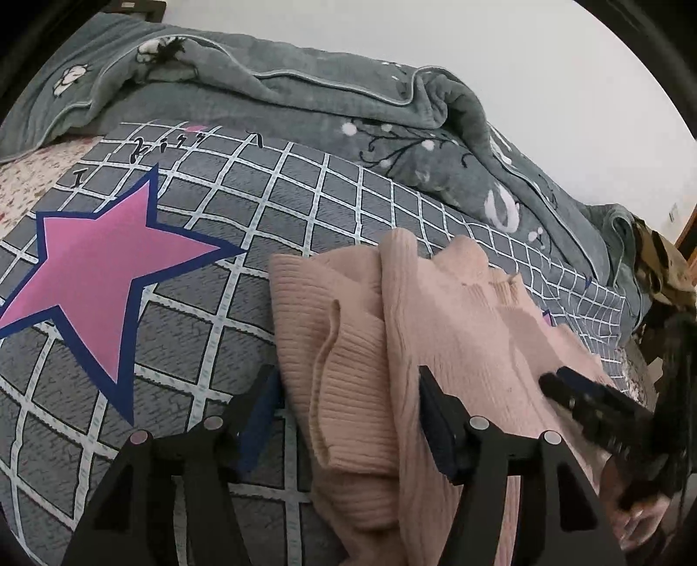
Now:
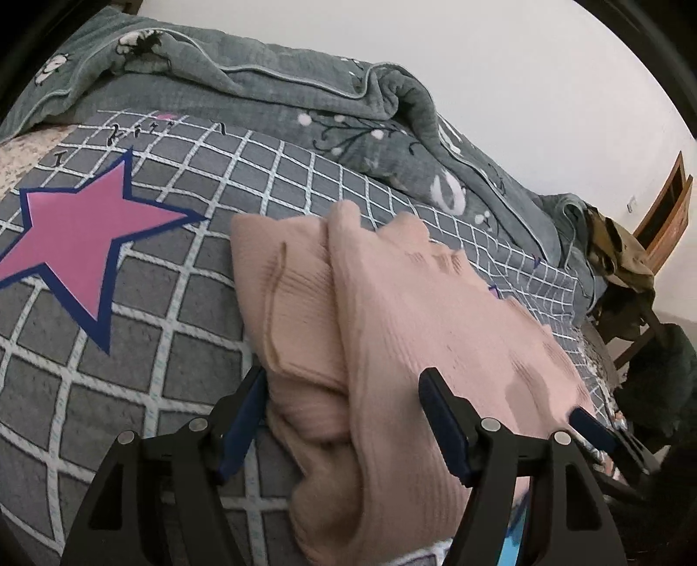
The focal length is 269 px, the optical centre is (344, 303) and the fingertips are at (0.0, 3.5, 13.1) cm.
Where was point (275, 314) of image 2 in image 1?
[323, 393]
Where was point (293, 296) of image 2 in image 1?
[344, 367]
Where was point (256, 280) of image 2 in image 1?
[302, 343]
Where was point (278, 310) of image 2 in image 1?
[327, 388]
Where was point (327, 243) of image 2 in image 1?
[380, 279]
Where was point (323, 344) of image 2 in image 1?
[376, 423]
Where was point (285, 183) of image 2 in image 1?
[333, 202]
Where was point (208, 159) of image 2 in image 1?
[243, 176]
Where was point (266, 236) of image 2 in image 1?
[312, 282]
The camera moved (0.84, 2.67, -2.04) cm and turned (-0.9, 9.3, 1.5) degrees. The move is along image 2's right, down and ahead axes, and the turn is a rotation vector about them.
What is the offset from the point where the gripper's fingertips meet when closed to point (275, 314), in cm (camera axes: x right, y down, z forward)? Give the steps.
Match in image 1: (323, 393)
Lens distortion: small
Corrected for the turn = (323, 393) rotated by (0.9, -9.3, -1.5) degrees = (281, 392)
Disparity in y = 392 − 314 = 78 px
Pixels from centre = 392 − 303 = 89 px
Depth = (focal length × move down − pixels from centre × move ahead) / disparity = (269 × 2.67 − 89 × (-2.04)) / 78 = (718.23 − (-181.56)) / 78 = 899.79 / 78 = 11.5 cm
Right of the camera = (x − centre x) × depth / focal length = (275 − 344) × 11.5 / 269 = -2.9 cm
Down from the camera = (y − centre y) × depth / focal length = (314 − 303) × 11.5 / 269 = 0.5 cm
Offset = (right, down, depth) − fingertips = (-2.9, 0.5, 11.5) − (0.0, 3.5, 13.1) = (-2.9, -3.0, -1.6) cm
Between the fingers? no
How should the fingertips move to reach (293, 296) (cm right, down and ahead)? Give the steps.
Match in image 1: (344, 367)
Lens distortion: small
Corrected for the turn = (344, 367) rotated by (0.9, -9.3, -1.5) degrees = (302, 364)
Disparity in y = 364 − 296 = 68 px
Pixels from centre = 364 − 303 = 61 px
Depth = (focal length × move down − pixels from centre × move ahead) / disparity = (269 × 2.67 − 61 × (-2.04)) / 68 = (718.23 − (-124.44)) / 68 = 842.67 / 68 = 12.4 cm
Right of the camera = (x − centre x) × depth / focal length = (293 − 344) × 12.4 / 269 = -2.4 cm
Down from the camera = (y − centre y) × depth / focal length = (296 − 303) × 12.4 / 269 = -0.3 cm
Offset = (right, down, depth) − fingertips = (-2.4, -0.3, 12.4) − (0.0, 3.5, 13.1) = (-2.4, -3.8, -0.7) cm
Between the fingers? no
